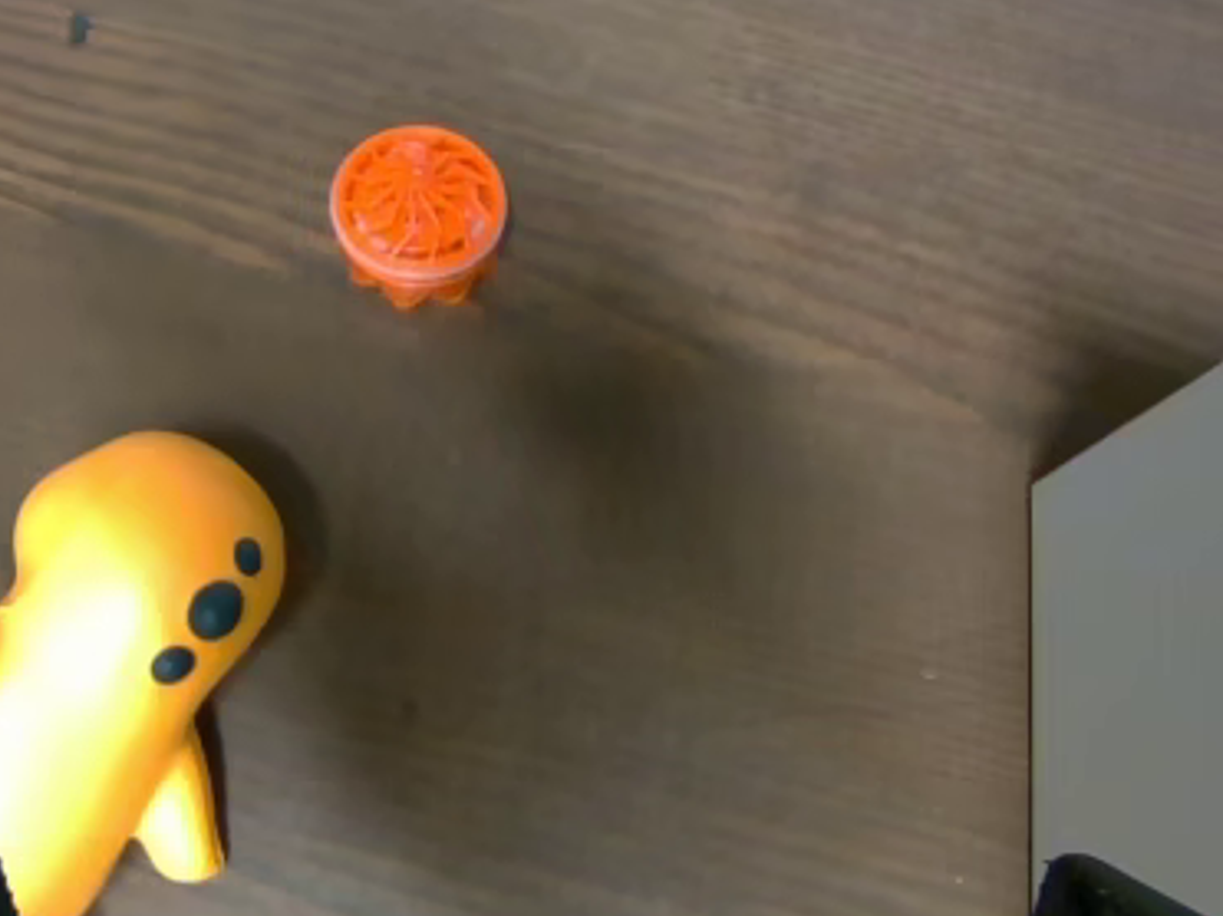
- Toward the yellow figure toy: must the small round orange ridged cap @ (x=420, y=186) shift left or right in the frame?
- left
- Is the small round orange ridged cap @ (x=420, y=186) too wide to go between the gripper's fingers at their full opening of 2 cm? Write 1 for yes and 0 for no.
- 1
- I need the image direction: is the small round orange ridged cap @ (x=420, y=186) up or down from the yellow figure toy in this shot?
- up
